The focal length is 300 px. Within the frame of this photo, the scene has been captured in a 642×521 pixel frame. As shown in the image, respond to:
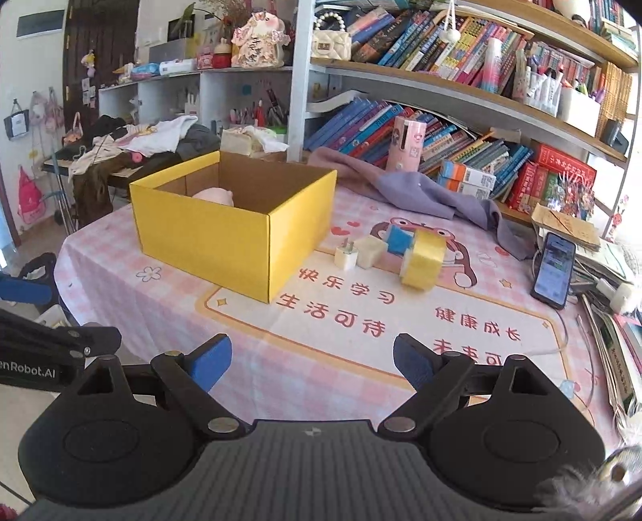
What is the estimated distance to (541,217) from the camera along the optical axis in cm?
51.3

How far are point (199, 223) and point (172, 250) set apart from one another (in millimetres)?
84

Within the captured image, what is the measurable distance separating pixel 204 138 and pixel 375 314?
77.6 centimetres

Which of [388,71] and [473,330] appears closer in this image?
[473,330]

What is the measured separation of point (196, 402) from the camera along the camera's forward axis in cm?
6.3

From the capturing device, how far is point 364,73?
0.717m

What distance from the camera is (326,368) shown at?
291 millimetres

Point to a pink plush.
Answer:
(215,196)

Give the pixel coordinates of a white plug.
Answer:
[346,256]

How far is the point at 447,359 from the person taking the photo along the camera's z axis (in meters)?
0.089

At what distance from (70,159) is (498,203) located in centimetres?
153.4

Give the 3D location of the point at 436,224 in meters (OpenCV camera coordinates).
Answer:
(0.278, -0.095, 0.618)

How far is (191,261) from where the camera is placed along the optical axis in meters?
0.377

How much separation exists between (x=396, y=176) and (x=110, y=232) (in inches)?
24.15

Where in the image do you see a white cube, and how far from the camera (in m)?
(371, 249), 0.439 m

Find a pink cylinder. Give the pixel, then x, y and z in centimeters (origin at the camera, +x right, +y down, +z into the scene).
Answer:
(405, 143), at (23.2, -30.1, 66.2)

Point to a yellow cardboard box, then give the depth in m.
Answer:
(225, 237), 0.330 m

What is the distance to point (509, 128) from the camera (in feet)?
2.245

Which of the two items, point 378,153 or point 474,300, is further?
point 378,153

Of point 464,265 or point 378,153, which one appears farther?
point 378,153

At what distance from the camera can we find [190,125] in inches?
32.11

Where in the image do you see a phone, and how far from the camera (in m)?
(553,264), 0.426 m

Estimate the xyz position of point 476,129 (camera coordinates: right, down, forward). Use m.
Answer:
(0.462, -0.383, 0.678)
